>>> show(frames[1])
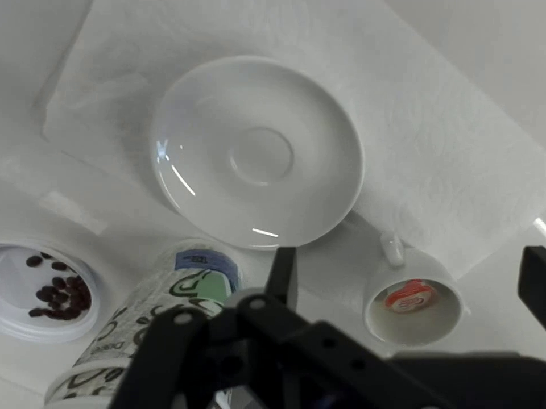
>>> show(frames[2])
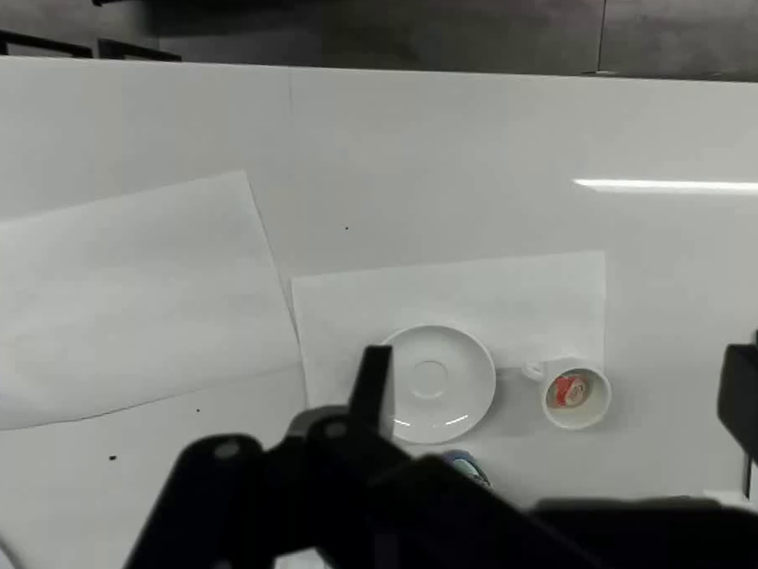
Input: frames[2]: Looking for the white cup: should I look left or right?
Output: Right.
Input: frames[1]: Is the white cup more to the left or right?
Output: Right.
